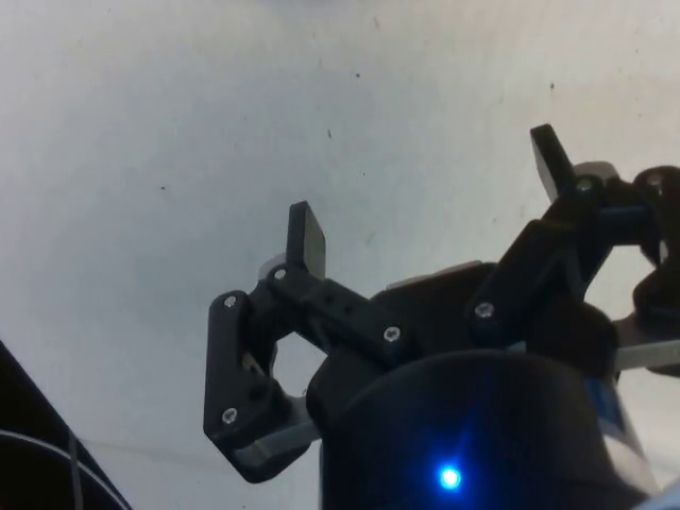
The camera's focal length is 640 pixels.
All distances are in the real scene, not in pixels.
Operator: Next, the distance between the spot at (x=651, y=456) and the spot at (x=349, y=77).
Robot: Around 45.1 centimetres.
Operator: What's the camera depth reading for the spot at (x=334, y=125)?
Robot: Around 37.8 centimetres.
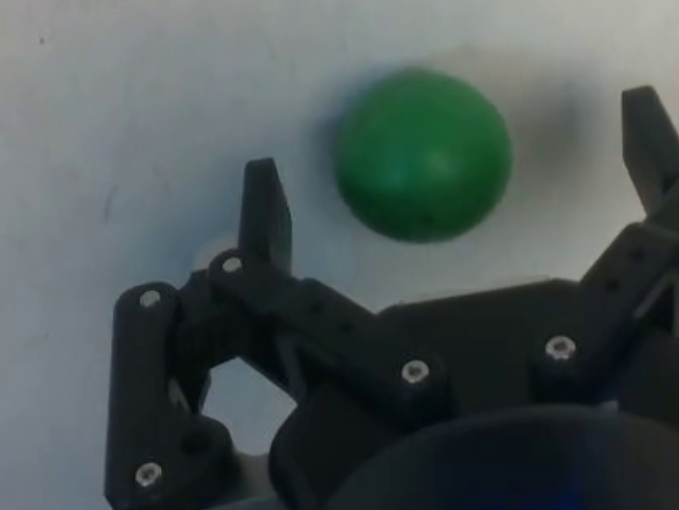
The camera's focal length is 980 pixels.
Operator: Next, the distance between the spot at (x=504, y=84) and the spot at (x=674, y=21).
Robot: Around 4.4 centimetres.
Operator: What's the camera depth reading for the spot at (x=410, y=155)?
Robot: Around 23.0 centimetres.
